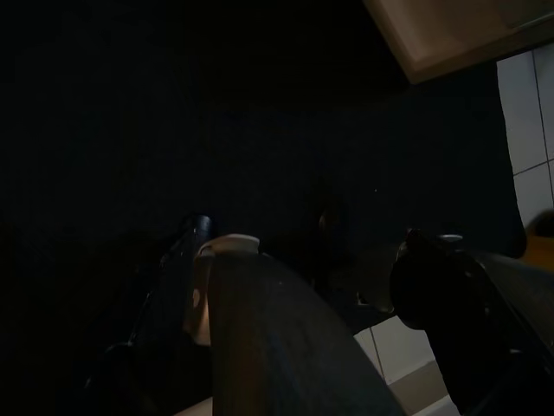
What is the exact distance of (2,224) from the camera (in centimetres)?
54.9

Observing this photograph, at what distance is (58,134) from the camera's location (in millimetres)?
564

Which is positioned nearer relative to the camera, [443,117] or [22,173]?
[22,173]

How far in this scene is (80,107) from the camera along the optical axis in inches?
22.45

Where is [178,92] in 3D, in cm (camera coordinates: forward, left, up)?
(60.8, 17.5, 19.8)

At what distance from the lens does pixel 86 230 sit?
0.584 meters

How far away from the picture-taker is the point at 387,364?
2.625 ft

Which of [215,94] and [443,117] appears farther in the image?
[443,117]

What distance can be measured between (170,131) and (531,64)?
2.910 feet

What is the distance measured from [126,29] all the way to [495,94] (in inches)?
32.33

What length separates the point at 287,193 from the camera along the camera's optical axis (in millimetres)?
681

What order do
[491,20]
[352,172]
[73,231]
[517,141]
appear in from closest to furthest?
[491,20] < [73,231] < [352,172] < [517,141]

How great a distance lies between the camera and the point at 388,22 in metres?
0.630

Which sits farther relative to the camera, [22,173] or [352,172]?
[352,172]

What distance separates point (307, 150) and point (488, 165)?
0.487 m

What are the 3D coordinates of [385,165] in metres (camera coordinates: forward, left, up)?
(0.751, -0.225, 0.088)

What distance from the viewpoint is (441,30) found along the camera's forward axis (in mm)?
588

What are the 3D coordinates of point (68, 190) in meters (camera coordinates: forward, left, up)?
(0.573, 0.345, 0.028)

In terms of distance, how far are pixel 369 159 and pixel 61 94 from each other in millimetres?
568

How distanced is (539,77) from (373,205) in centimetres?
58.0

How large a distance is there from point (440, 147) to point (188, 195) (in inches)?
22.50

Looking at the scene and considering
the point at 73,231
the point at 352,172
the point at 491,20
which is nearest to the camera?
the point at 491,20

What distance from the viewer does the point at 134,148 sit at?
59.6cm
